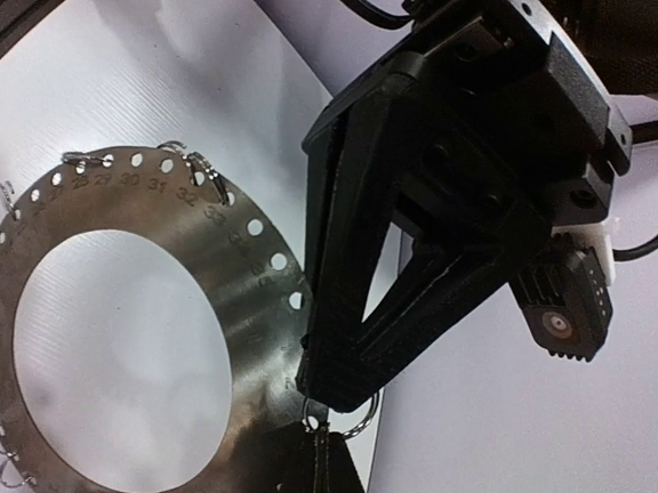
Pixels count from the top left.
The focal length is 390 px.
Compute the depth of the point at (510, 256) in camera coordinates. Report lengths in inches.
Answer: 3.8
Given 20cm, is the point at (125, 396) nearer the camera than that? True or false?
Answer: false
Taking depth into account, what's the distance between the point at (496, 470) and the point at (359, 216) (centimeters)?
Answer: 60.3
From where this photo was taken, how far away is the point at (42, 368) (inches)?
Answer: 8.9
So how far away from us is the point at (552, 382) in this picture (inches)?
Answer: 20.7
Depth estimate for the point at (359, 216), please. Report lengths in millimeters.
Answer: 85
